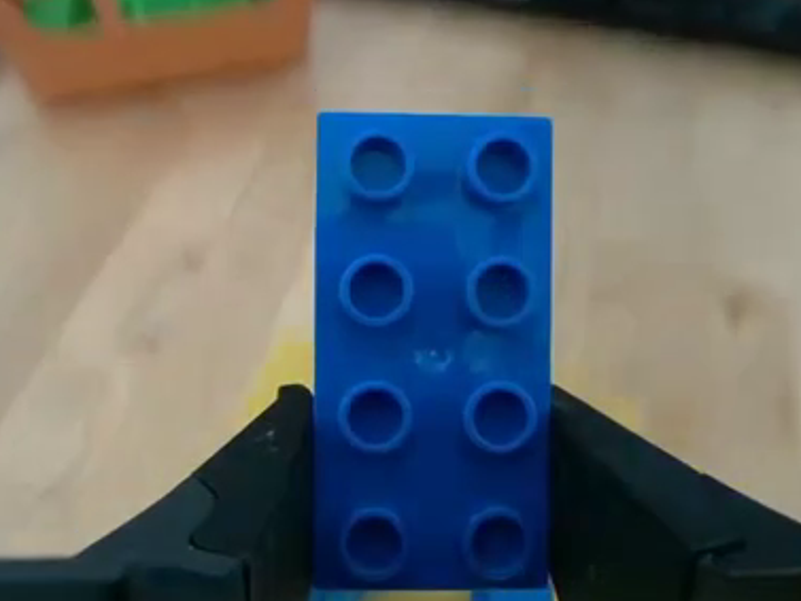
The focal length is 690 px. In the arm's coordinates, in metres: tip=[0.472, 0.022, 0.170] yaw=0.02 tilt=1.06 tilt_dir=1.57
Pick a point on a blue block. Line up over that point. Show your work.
Blue block: at (432, 179)
Where the gripper would land: (419, 429)
Offset right in the image ~ -0.001 m
Offset up in the image ~ 0.019 m
Image right, in the arm's axes = (cos(yaw), sin(yaw)) = (cos(0.02), sin(0.02)) = (1.000, 0.020)
Image up, in the arm's axes = (-sin(yaw), cos(yaw)) = (-0.020, 1.000)
Move = offset right * image right + offset up * image up = -0.001 * (1.000, 0.020) + 0.019 * (-0.020, 1.000) = (-0.001, 0.019) m
New position = tip + move = (0.472, 0.022) + (-0.001, 0.019) = (0.471, 0.041) m
Distance to move = sqrt((-0.001)**2 + 0.019**2) = 0.019 m
Already lined up (within 0.02 m)? 0.019 < 0.02, so yes
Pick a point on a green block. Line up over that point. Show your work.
Green block: at (60, 9)
Where the gripper would land: (419, 429)
Offset right in the image ~ -0.187 m
Offset up in the image ~ 0.353 m
Image right, in the arm's axes = (cos(yaw), sin(yaw)) = (cos(0.02), sin(0.02)) = (1.000, 0.020)
Image up, in the arm's axes = (-sin(yaw), cos(yaw)) = (-0.020, 1.000)
Move = offset right * image right + offset up * image up = -0.187 * (1.000, 0.020) + 0.353 * (-0.020, 1.000) = (-0.194, 0.349) m
New position = tip + move = (0.472, 0.022) + (-0.194, 0.349) = (0.278, 0.371) m
Distance to move = sqrt((-0.194)**2 + 0.349**2) = 0.399 m
Already lined up (within 0.02 m)? 0.399 >= 0.02, so no
